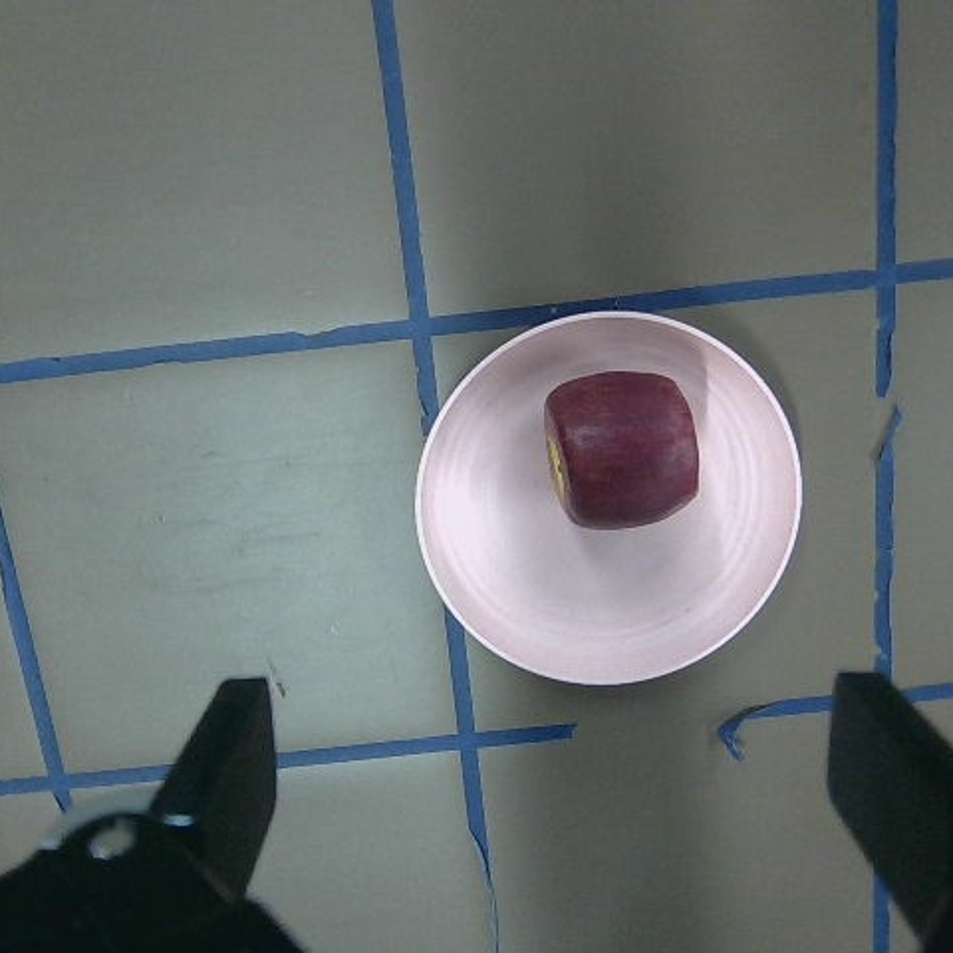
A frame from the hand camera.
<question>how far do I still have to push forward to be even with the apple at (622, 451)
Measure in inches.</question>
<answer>10 inches</answer>
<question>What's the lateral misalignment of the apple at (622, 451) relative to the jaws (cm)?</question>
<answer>Right: 5 centimeters</answer>
